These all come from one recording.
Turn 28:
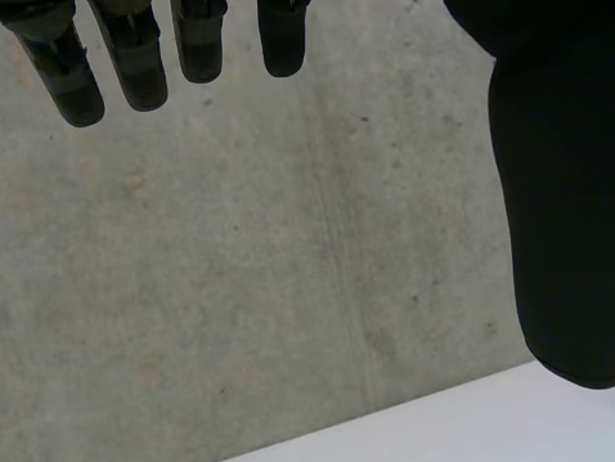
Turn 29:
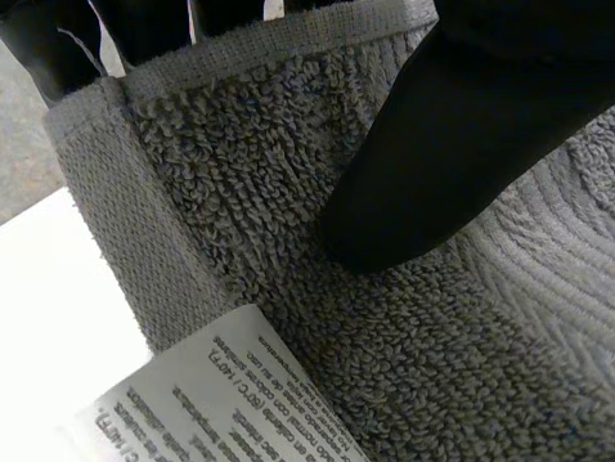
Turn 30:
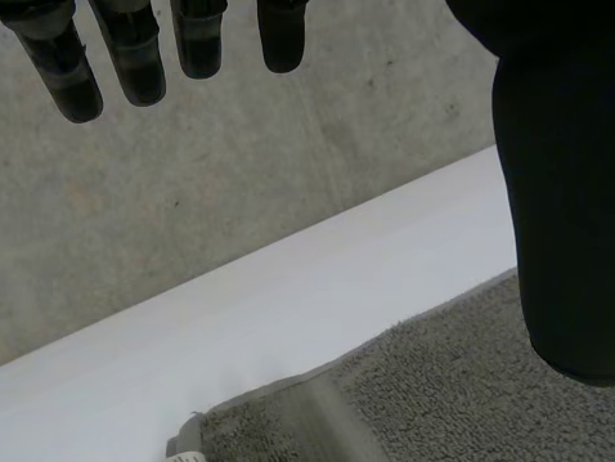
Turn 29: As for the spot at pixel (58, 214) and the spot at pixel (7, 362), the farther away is the spot at pixel (58, 214).
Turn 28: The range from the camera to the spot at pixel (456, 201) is 0.757 m.
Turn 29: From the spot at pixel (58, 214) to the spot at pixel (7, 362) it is 0.194 m.
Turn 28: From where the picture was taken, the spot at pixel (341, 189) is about 0.718 m away.
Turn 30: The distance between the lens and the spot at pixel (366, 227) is 0.622 m.
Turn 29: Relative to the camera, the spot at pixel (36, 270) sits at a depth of 0.404 m.
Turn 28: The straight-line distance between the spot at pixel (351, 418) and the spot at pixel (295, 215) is 0.312 m.
